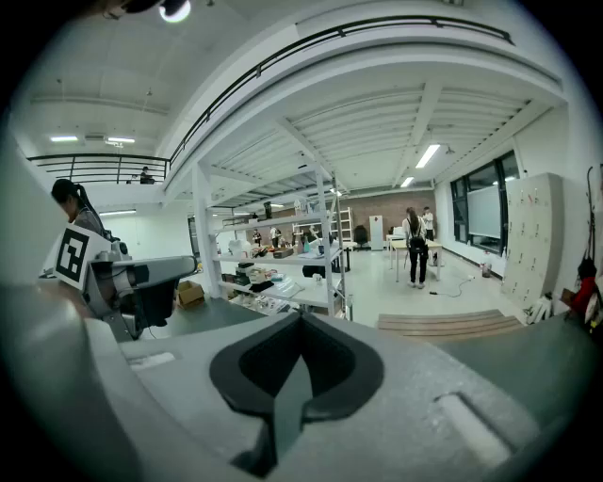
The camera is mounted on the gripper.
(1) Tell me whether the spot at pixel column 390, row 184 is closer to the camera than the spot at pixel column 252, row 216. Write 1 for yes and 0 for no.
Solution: 0
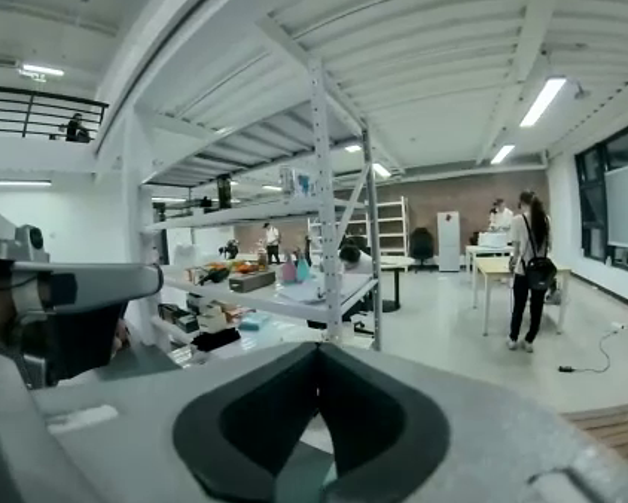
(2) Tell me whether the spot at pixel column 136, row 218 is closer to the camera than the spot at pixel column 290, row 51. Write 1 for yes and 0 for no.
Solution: 0
